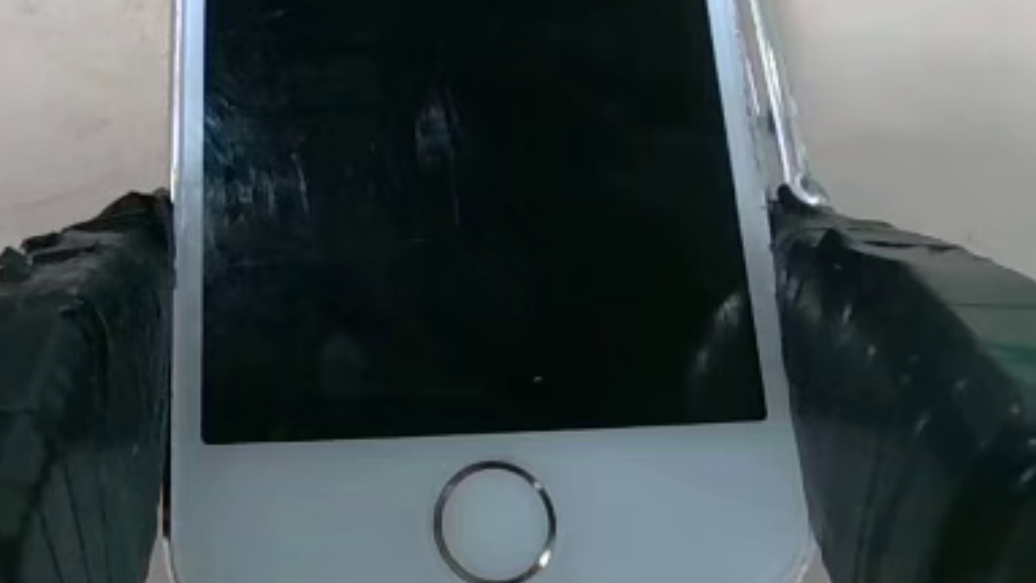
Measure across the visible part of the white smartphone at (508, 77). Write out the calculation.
True size ≈ 5.6 cm
Endpoints: (174, 82), (741, 75)
Apparent size = √((741 − 174)² + (82 − 75)²) = 567 px
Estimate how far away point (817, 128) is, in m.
0.118
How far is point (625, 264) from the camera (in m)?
0.100
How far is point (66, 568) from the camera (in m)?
0.066
